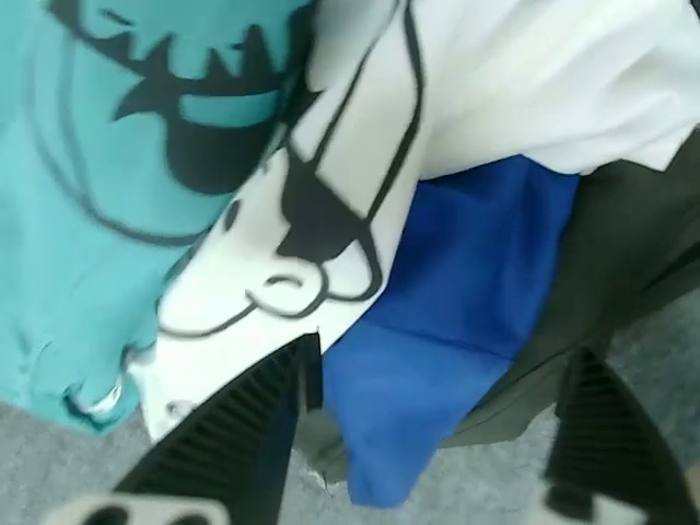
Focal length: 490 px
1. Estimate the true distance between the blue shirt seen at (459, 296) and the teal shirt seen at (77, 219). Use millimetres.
136 mm
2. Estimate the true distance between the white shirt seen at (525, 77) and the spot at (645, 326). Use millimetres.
135 mm
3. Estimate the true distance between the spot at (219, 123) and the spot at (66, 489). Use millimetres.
247 mm
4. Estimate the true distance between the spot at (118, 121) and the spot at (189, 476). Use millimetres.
119 mm
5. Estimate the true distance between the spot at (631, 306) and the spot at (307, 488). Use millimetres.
183 mm
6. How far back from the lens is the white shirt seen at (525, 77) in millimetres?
145 mm
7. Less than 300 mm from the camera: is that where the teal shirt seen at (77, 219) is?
yep
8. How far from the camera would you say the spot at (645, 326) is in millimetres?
218 mm
